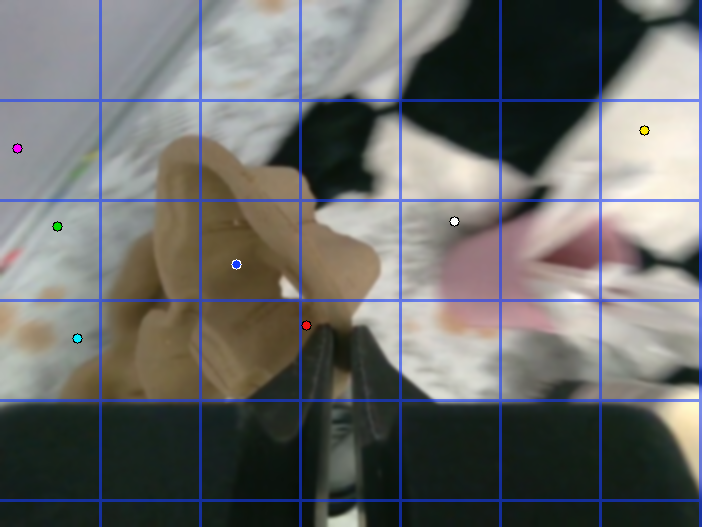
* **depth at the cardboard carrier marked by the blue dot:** 7 inches
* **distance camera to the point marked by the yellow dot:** 14 inches
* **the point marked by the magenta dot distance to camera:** 15 inches
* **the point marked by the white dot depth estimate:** 20 inches
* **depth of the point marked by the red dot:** 7 inches
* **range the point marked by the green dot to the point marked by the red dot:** 14 inches
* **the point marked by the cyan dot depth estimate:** 17 inches
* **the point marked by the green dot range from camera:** 17 inches
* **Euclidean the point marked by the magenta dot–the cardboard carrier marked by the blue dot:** 12 inches
